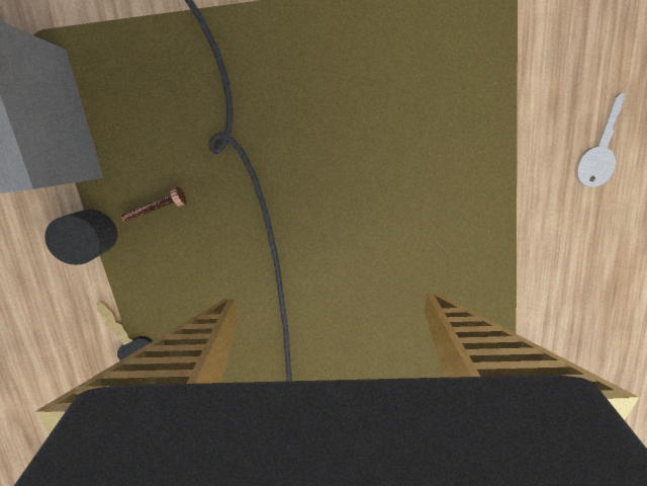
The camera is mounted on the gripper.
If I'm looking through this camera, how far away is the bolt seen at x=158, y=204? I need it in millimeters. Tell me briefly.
It's about 204 mm away.
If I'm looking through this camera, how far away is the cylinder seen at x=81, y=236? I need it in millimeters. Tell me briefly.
It's about 192 mm away.
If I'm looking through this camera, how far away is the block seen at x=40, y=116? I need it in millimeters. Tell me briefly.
It's about 160 mm away.
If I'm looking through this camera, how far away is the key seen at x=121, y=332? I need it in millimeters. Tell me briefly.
It's about 228 mm away.
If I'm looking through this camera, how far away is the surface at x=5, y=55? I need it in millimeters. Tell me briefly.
It's about 144 mm away.
